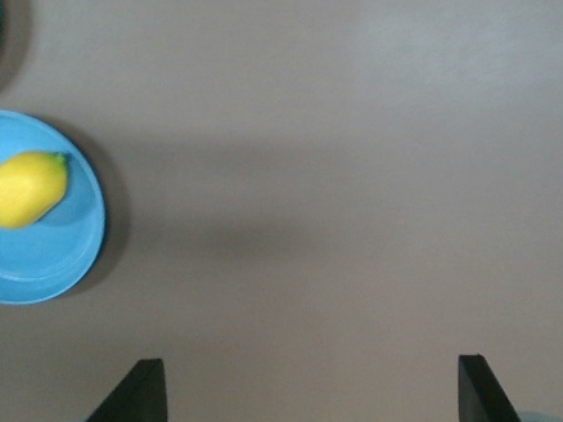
Input: What's the spacing between the jaw tips and the lemon @ x=25, y=187?
(a) 40.3 cm
(b) 14.1 cm
(c) 8.4 cm
(d) 23.9 cm
Output: (a)
